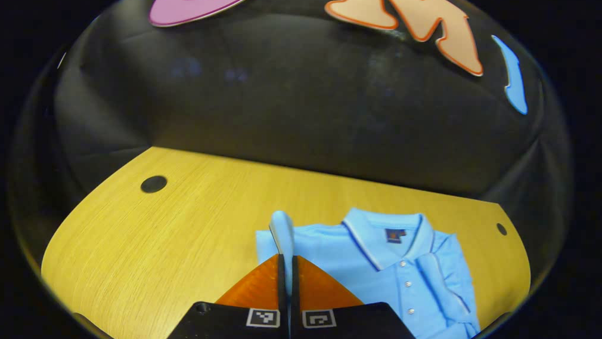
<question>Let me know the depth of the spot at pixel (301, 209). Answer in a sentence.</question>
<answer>From the viewpoint of this photo, the spot at pixel (301, 209) is 0.267 meters away.</answer>
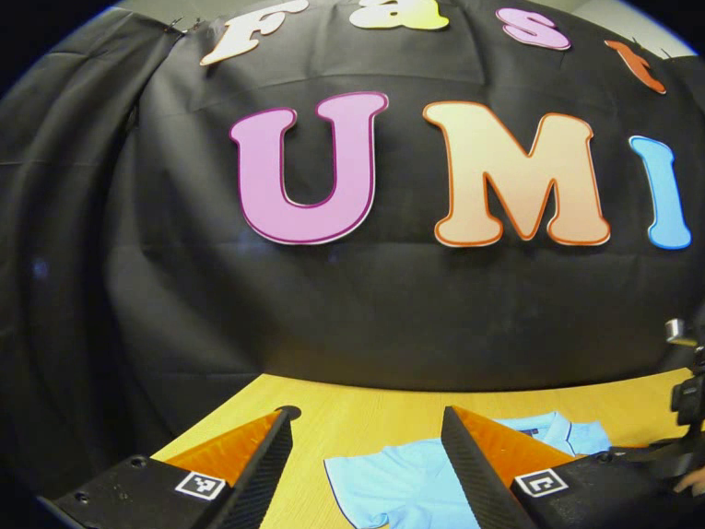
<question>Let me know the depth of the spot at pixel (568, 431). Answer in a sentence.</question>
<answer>From the viewpoint of this photo, the spot at pixel (568, 431) is 0.287 meters away.</answer>
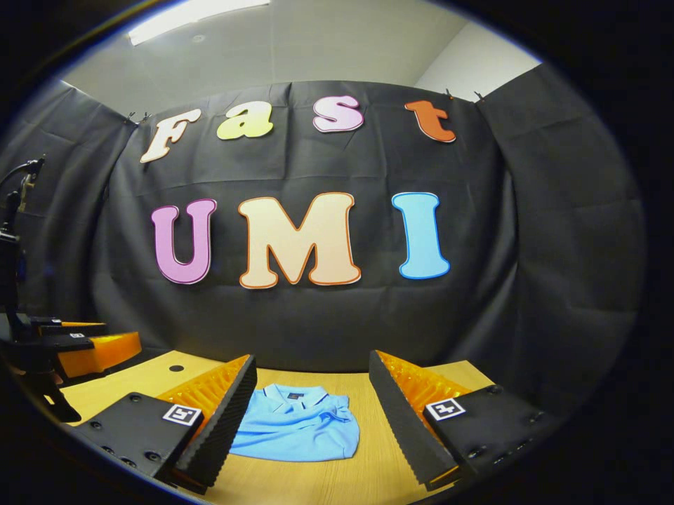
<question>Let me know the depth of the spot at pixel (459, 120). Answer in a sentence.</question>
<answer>From the viewpoint of this photo, the spot at pixel (459, 120) is 0.759 meters away.</answer>
